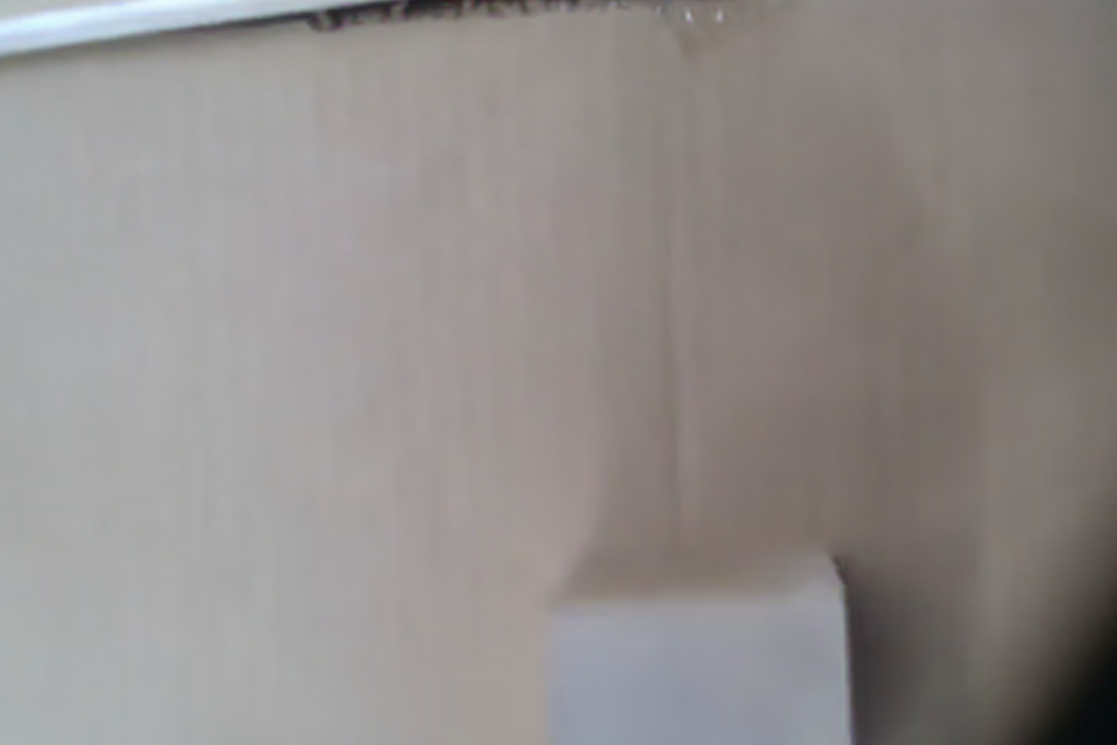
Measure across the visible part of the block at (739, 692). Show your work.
Physical size ≈ 5.8 cm
Endpoints: (545, 731), (848, 671)
Size in pixels = √((848 - 545)² + (731 - 671)²) = 309 px
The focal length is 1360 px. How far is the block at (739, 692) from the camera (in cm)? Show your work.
Distance from the camera = focal length · physical size / size in pixels = 1360 · 5.8 / 309 = 25.5 cm
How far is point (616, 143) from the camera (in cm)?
31.5
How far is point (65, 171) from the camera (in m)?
0.32
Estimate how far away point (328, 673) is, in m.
0.32
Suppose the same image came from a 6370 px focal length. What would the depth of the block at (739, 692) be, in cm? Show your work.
Distance from the camera = focal length · physical size / size in pixels = 6370 · 5.8 / 309 = 119.6 cm
